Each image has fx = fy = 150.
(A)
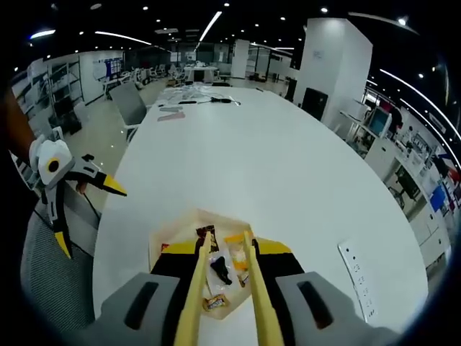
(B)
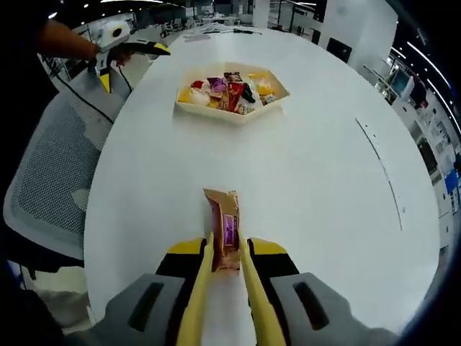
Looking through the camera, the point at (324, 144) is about 21.9 centimetres away.
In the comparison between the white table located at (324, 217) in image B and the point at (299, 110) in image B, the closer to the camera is the white table located at (324, 217) in image B.
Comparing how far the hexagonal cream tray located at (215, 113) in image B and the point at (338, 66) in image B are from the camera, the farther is the point at (338, 66) in image B.
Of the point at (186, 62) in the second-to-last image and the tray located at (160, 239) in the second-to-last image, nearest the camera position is the tray located at (160, 239) in the second-to-last image.
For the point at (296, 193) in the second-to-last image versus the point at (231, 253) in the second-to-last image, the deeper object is the point at (296, 193) in the second-to-last image.
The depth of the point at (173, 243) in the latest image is 14.9 centimetres.
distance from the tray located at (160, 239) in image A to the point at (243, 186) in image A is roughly 25.0 centimetres
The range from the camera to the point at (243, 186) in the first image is 40.7 centimetres.
